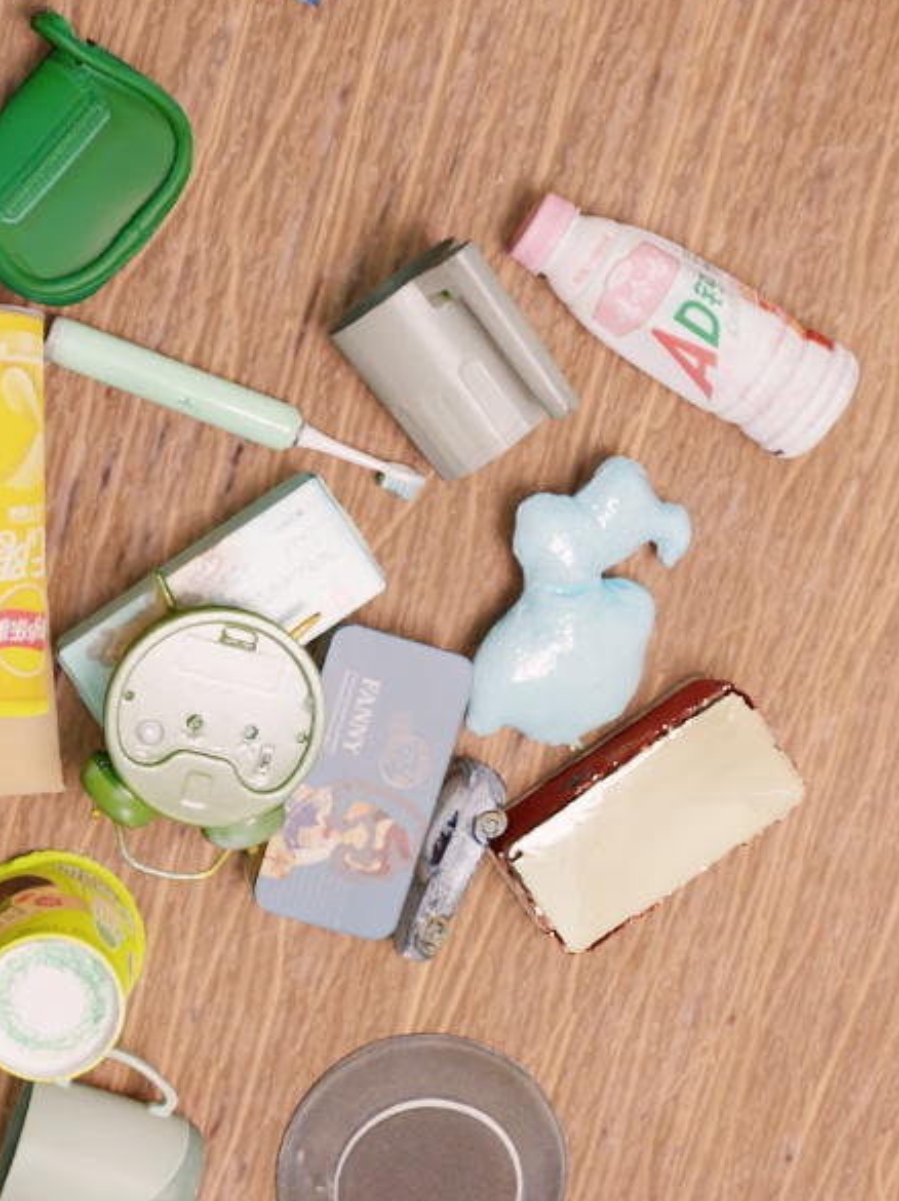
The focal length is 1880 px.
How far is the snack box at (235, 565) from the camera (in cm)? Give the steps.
Opposite edges: (84, 704), (354, 521)
Physical size ≈ 18.0 cm
Size in pixels = √((354 - 84)² + (704 - 521)²) = 326 px
Depth = focal length × physical size / size in pixels = 1880 × 18.0 / 326 = 103.8 cm
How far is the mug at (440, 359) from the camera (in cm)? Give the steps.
Opposite edges: (391, 275), (510, 448)
Physical size ≈ 11.1 cm
Size in pixels = √((510 - 391)² + (448 - 275)²) = 210 px
Depth = focal length × physical size / size in pixels = 1880 × 11.1 / 210 = 99.4 cm
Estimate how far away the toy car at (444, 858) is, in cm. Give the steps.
Opposite edges: (488, 765), (418, 961)
Physical size ≈ 11.8 cm
Size in pixels = √((488 - 418)² + (961 - 765)²) = 208 px
Depth = focal length × physical size / size in pixels = 1880 × 11.8 / 208 = 106.7 cm
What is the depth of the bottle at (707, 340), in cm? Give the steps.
Opposite edges: (524, 221), (837, 420)
Physical size ≈ 20.2 cm
Size in pixels = √((837 - 524)² + (420 - 221)²) = 371 px
Depth = focal length × physical size / size in pixels = 1880 × 20.2 / 371 = 102.4 cm
